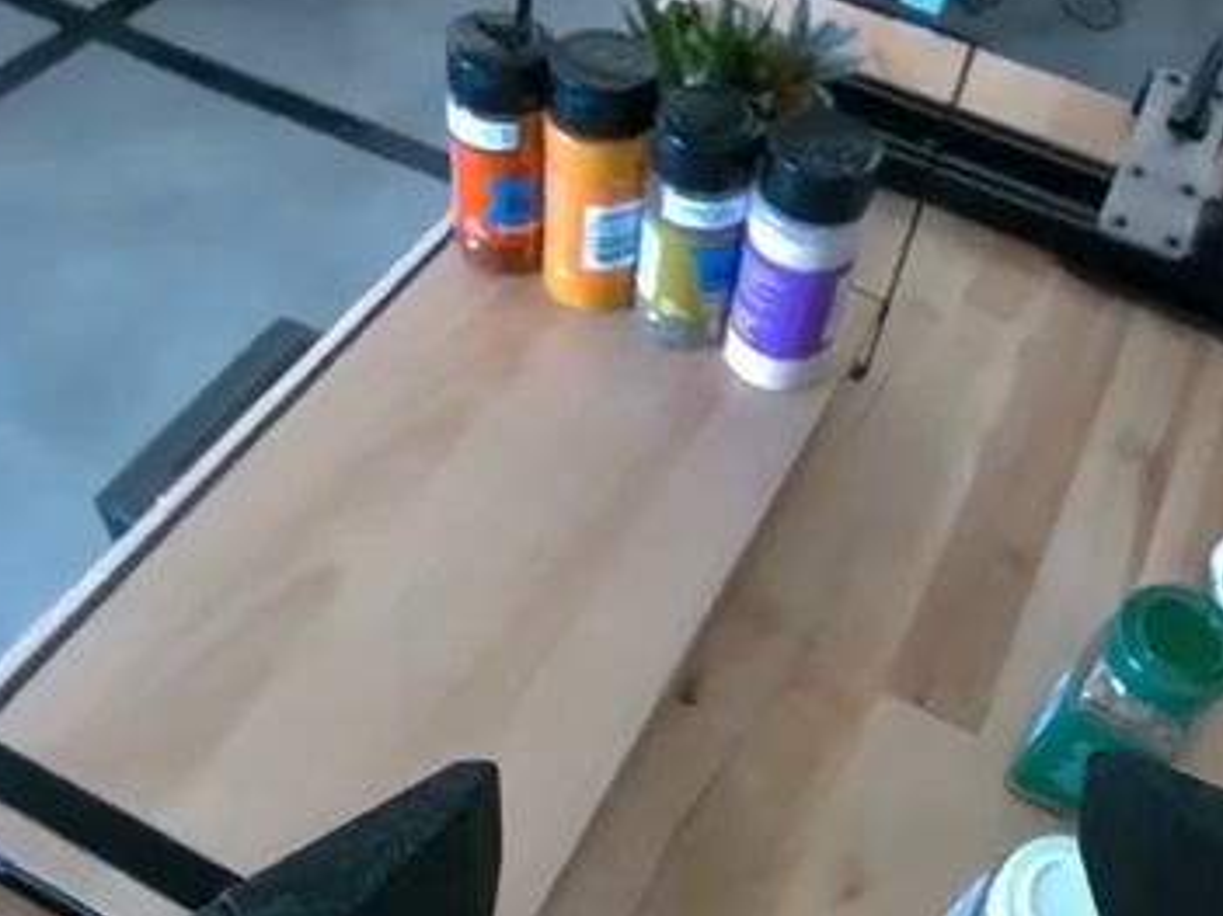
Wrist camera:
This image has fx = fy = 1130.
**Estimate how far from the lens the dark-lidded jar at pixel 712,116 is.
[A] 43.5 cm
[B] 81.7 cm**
A

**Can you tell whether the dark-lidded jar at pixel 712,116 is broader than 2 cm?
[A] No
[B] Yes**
B

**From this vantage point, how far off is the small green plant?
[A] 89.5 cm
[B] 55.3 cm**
B

